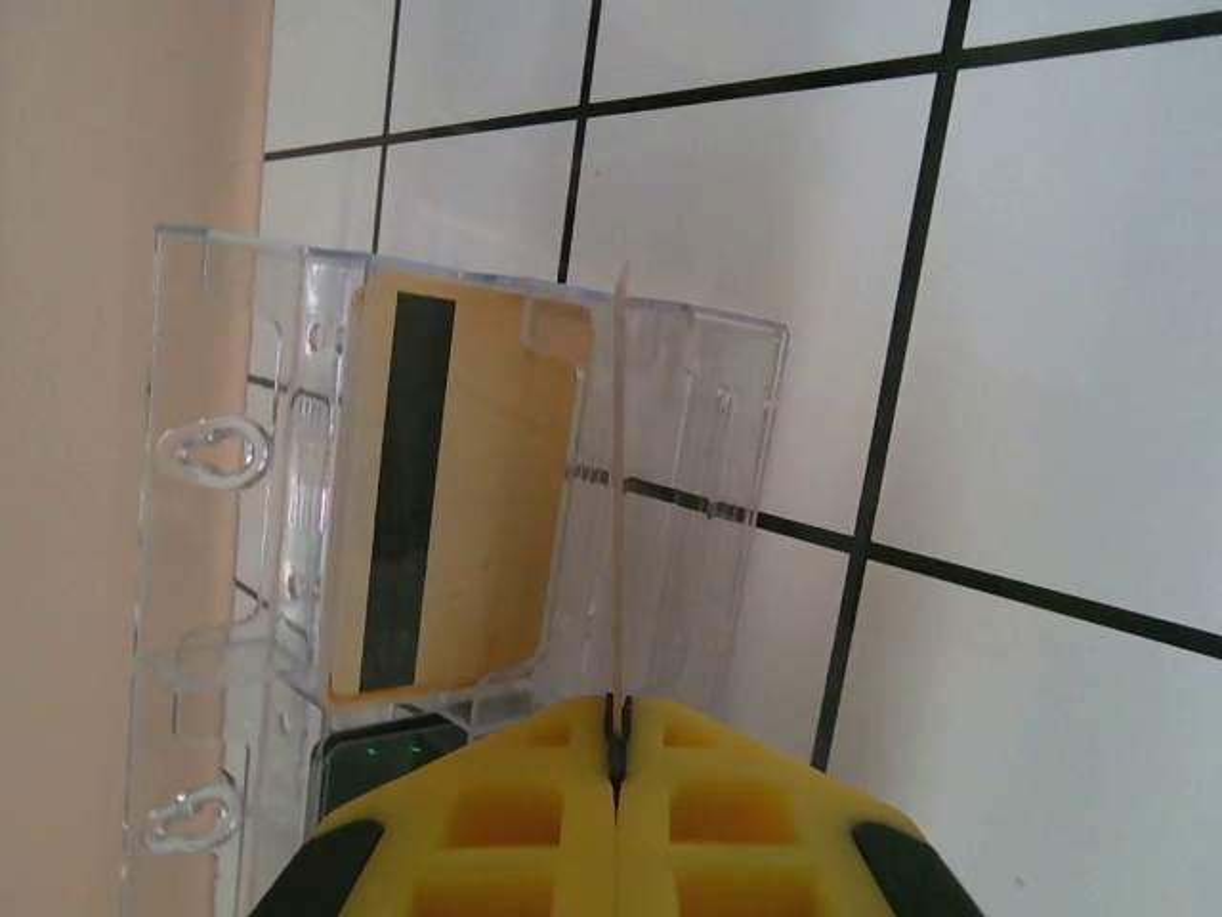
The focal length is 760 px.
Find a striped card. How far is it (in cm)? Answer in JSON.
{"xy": [461, 497], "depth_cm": 16.3}
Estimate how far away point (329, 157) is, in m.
0.30
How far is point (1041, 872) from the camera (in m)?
0.14
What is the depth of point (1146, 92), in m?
0.13
